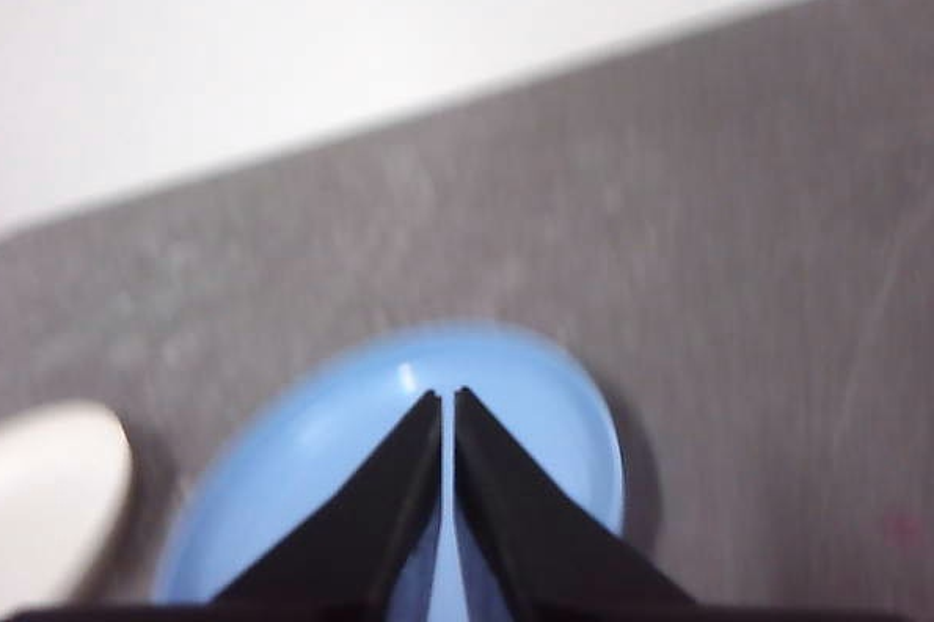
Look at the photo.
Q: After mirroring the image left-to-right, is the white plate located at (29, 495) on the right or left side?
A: right
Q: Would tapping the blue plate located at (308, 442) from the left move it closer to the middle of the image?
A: yes
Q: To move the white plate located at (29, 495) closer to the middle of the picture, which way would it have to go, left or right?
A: right
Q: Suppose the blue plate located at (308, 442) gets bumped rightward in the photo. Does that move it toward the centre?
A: yes
